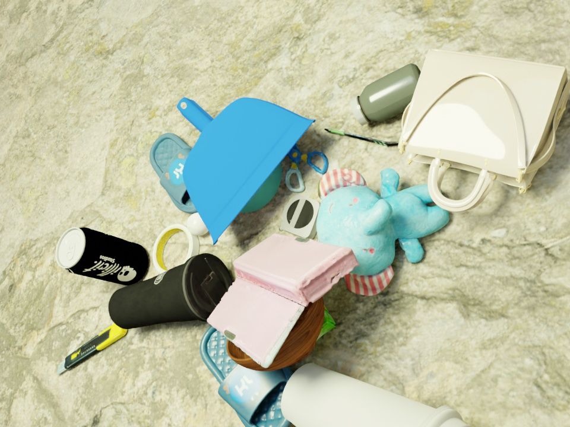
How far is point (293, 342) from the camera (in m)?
0.693
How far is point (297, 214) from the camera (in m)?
0.843
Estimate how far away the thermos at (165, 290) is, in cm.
89.3
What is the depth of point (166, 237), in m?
0.955
